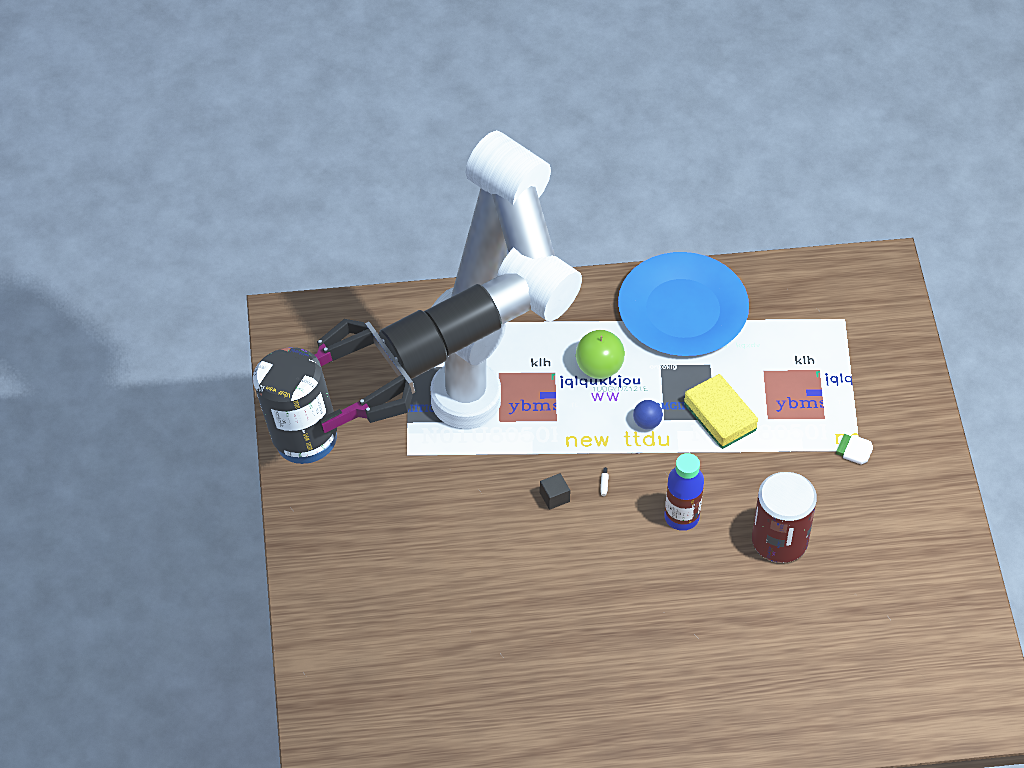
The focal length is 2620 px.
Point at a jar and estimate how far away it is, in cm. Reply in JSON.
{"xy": [295, 404], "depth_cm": 308.3}
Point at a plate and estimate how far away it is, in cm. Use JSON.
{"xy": [683, 303], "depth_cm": 362.6}
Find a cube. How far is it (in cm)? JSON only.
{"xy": [554, 491], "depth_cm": 341.4}
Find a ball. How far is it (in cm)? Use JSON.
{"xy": [647, 414], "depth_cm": 347.7}
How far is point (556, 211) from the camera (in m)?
4.52
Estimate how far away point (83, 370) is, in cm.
431.0
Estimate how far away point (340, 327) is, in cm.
320.5
